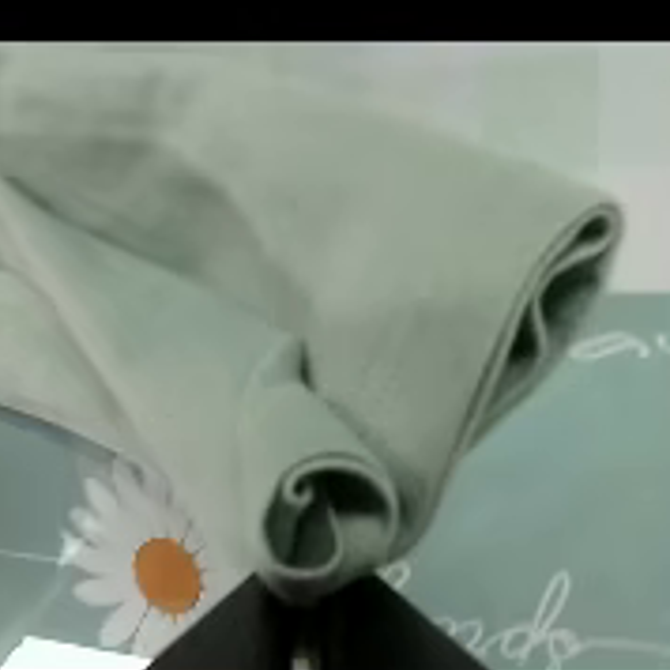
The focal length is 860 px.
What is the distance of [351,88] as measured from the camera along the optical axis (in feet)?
1.074

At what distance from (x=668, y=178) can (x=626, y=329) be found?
52 mm

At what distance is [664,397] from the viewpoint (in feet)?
1.006

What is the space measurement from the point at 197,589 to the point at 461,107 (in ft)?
0.817

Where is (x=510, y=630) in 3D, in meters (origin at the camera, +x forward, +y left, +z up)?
(0.348, -0.072, -0.121)

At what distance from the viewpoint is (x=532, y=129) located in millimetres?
304

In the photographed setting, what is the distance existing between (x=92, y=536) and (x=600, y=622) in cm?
24.7

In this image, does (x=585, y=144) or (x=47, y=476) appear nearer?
(x=585, y=144)

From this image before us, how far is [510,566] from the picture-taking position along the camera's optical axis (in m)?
0.342

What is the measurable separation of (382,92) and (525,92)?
5.2 centimetres

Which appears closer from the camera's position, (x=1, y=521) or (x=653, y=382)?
(x=653, y=382)

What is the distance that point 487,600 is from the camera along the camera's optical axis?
349mm

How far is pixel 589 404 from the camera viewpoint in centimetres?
31.8

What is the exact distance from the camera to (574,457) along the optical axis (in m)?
0.324

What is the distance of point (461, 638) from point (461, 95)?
0.215 meters

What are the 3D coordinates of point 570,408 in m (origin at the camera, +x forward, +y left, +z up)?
(0.321, -0.087, -0.027)

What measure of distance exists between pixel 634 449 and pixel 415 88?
0.152 m

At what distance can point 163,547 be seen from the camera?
41.1 cm

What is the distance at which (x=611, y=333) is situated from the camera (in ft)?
1.015

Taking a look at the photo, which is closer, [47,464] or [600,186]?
[600,186]

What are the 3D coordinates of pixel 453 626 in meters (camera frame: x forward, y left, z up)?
(0.357, -0.050, -0.123)
